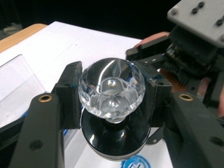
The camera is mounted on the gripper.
Is point x=43, y=9 in front of the round stamp at pixel x=111, y=90, as seen from the camera?

No.

please estimate depth for point x=54, y=43
Round it. Say it as you would aloud.

Forty-six centimetres.

Would point x=185, y=105 be more than 20 centimetres from the camera in this shot?

No.

please estimate depth for point x=21, y=33
Round it. Say it as you would aloud.

Fifty-two centimetres.

Checking: how far is point x=56, y=44 from my camera right now? Round it. Say it as you would aloud.

Forty-five centimetres.

